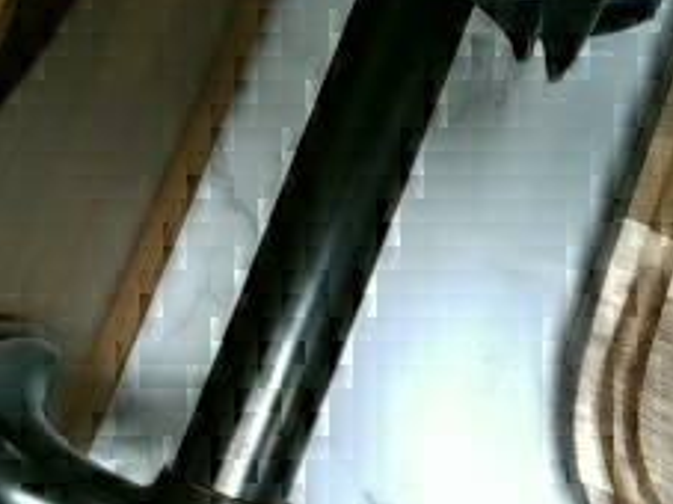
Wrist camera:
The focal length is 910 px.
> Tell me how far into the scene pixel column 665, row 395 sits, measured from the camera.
about 22.4 cm
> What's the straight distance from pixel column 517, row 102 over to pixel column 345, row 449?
about 10.1 cm
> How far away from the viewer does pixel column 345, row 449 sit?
about 23.5 cm
